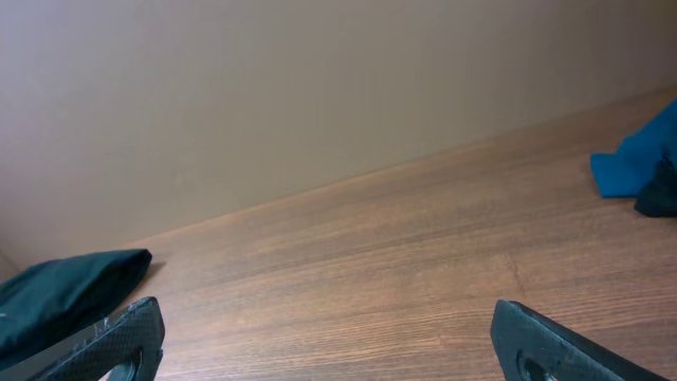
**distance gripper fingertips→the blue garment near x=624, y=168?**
42.6 cm

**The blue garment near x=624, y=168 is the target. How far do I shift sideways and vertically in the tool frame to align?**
31.6 cm right, then 6.3 cm down

